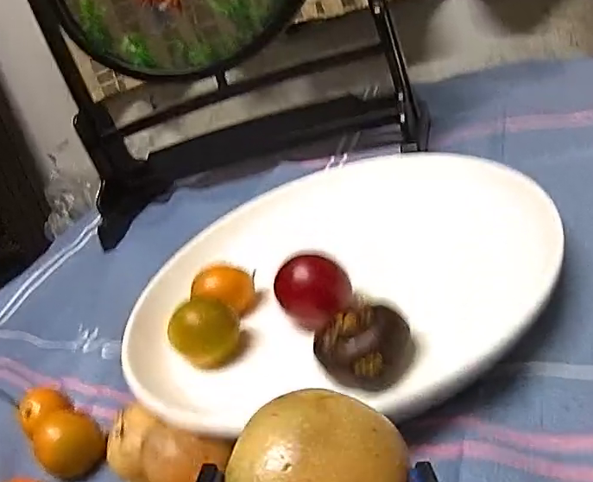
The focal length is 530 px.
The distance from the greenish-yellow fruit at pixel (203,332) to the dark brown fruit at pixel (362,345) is 4 inches.
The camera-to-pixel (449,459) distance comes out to 7 inches.
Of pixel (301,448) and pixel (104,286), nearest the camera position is pixel (301,448).
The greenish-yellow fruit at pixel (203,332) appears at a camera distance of 11 inches.
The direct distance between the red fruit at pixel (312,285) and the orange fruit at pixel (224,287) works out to 3 inches.
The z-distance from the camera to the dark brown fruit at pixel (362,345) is 9 inches.
